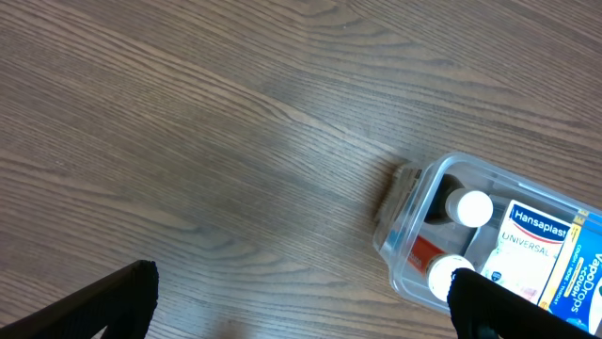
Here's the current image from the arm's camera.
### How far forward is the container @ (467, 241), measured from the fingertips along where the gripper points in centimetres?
22.0

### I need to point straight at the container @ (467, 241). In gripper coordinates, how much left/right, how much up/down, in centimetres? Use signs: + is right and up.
[19.8, -16.5]

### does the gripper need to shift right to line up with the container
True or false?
True.

